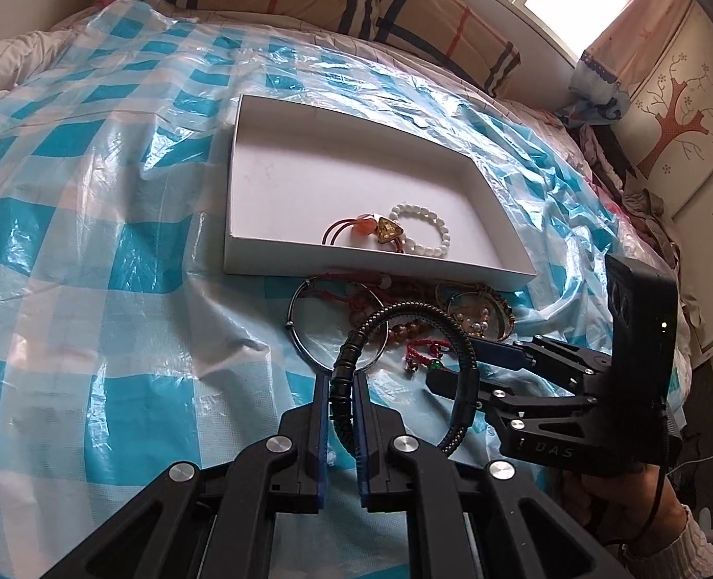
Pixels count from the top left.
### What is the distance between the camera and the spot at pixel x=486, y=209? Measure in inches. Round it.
14 inches

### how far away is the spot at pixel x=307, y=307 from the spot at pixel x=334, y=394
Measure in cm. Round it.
9 centimeters

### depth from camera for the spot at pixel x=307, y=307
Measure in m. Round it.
0.19 meters

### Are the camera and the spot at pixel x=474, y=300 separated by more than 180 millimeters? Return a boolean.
true

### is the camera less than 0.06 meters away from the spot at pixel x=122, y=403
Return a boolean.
false

